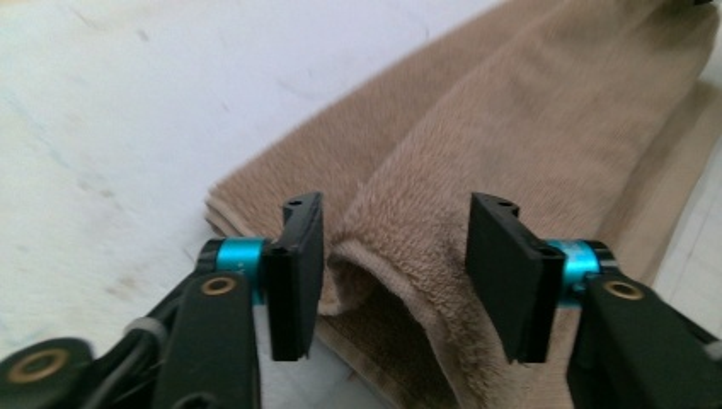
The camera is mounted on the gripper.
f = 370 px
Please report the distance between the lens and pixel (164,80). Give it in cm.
24.2
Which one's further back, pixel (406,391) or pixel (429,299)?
pixel (406,391)
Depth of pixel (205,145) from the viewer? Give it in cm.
21.4
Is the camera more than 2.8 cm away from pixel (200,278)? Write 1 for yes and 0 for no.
1
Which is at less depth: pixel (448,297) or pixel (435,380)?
pixel (448,297)
